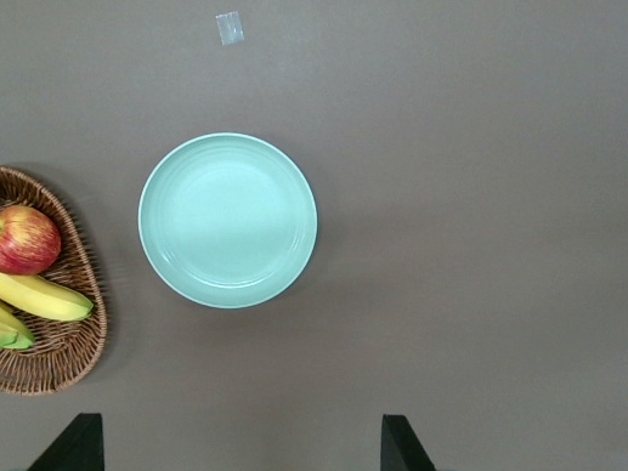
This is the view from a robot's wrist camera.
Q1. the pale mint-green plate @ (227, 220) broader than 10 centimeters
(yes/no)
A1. yes

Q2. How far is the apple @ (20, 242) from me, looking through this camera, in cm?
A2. about 47.4 centimeters

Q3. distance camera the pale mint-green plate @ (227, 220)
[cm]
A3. about 54.0 centimeters

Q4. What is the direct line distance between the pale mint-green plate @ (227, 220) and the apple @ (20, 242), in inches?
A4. about 8.5 inches

